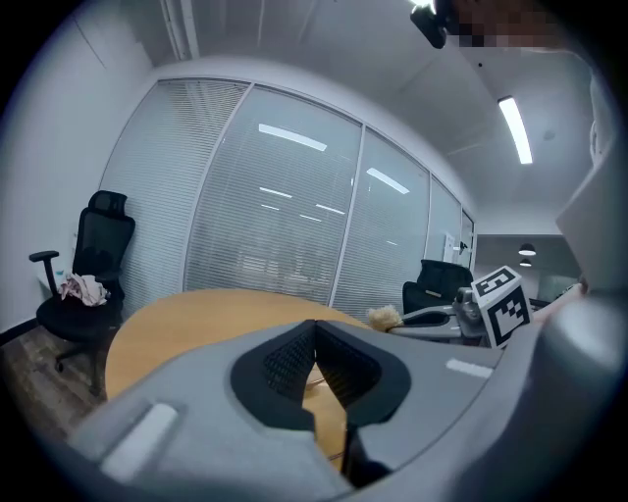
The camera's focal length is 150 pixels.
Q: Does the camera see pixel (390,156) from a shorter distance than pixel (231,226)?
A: No
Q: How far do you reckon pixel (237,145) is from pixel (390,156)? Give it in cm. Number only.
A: 143.4
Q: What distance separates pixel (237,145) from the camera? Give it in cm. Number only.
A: 88.0
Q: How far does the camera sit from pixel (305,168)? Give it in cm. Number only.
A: 104.4
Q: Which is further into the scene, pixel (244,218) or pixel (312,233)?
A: pixel (312,233)
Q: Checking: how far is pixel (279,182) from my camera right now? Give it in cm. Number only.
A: 99.2
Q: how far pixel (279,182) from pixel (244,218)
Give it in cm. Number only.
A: 34.8
